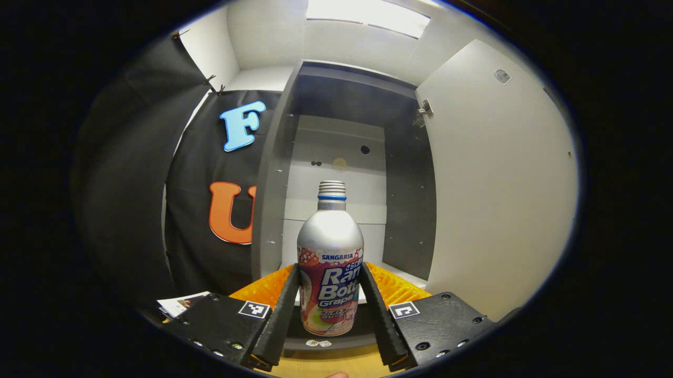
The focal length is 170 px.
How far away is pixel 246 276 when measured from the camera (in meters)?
0.526

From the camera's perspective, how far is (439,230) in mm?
290

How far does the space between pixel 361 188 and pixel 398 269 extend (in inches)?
12.77

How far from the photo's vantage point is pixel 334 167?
572 mm

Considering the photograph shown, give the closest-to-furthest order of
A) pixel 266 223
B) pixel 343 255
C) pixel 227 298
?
pixel 227 298, pixel 343 255, pixel 266 223

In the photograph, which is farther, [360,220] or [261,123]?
[261,123]

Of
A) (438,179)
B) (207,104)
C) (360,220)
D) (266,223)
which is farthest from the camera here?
(207,104)

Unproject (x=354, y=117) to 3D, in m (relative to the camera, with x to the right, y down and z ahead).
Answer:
(0.074, -0.319, 0.588)

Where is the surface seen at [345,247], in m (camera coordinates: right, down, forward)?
(0.007, 0.046, 0.114)

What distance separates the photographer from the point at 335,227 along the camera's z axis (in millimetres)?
121

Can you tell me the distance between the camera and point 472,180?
22.6 centimetres

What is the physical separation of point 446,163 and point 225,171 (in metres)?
0.812

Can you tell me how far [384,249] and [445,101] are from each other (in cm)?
54.1

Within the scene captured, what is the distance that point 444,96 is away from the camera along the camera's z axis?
27.7cm

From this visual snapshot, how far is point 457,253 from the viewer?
229 mm

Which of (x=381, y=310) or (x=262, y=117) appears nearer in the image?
(x=381, y=310)

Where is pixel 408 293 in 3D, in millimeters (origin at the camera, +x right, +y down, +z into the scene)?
(46, 75, 81)

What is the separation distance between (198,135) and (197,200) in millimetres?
407

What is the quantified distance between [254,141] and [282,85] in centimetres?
72.8

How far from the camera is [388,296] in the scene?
0.081m

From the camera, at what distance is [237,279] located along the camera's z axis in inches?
20.33

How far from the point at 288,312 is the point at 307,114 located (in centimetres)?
66.9

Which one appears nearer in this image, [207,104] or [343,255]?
[343,255]
